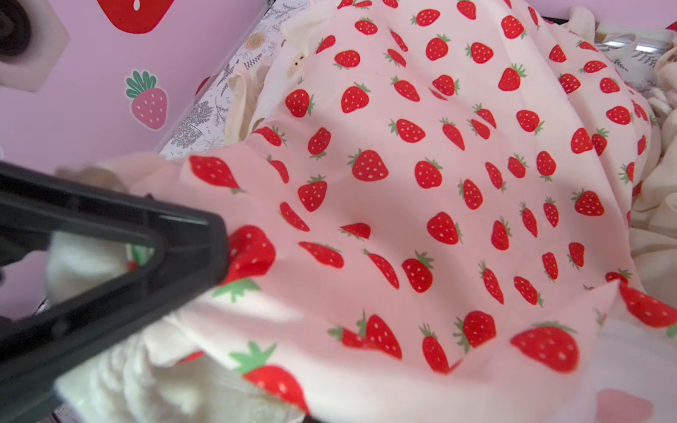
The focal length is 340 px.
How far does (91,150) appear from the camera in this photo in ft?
1.80

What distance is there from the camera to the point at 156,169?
10.0cm

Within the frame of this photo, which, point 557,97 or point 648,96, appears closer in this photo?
point 557,97

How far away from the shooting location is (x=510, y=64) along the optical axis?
256mm

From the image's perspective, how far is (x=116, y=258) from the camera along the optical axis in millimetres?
86

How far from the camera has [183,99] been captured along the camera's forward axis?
0.64m

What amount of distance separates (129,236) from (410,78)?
7.60 inches

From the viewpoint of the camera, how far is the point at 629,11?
422mm

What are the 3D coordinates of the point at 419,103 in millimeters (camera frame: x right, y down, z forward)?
(52, -63, 213)

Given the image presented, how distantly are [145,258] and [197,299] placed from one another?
17 mm

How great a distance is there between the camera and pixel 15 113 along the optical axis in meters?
0.46

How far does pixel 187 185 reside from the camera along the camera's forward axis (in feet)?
0.32

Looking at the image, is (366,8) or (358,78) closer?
(358,78)

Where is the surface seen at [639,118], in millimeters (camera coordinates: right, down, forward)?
(240, -69, 264)

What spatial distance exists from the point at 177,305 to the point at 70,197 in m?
0.04

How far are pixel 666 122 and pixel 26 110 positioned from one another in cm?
74.7

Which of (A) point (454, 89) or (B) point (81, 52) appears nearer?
(A) point (454, 89)

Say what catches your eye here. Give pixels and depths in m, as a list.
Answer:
- strawberry pillowcase (445, 160): 0.198 m
